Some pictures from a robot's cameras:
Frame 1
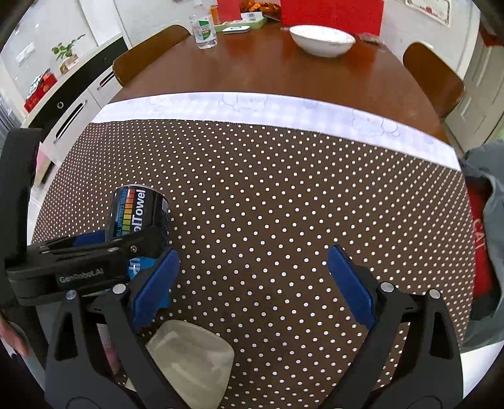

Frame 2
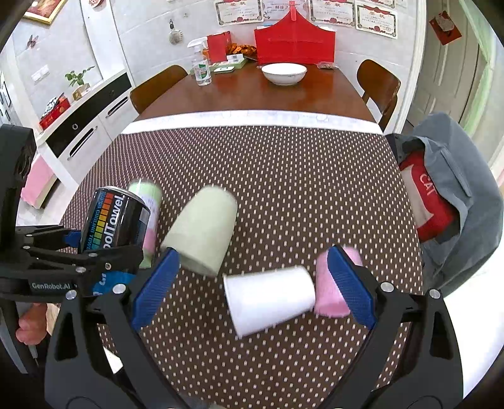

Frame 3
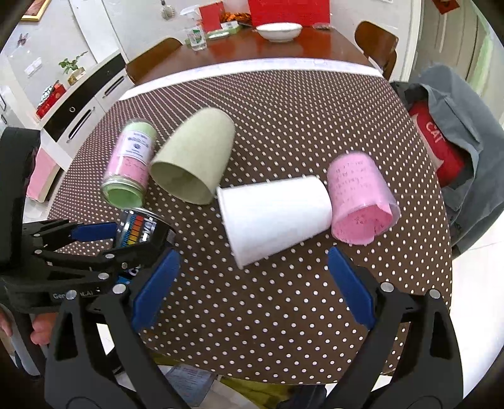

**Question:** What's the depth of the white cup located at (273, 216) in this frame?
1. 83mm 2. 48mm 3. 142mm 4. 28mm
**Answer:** 3

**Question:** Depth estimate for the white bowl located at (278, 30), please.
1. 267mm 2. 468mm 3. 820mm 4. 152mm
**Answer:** 2

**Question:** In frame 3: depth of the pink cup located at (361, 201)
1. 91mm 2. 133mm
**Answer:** 2

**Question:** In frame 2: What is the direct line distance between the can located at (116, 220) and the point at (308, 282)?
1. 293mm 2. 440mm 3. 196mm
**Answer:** 3

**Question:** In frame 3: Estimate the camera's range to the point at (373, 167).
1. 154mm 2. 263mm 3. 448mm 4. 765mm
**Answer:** 1

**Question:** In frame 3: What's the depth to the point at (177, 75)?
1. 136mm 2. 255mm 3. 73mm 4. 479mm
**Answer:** 4

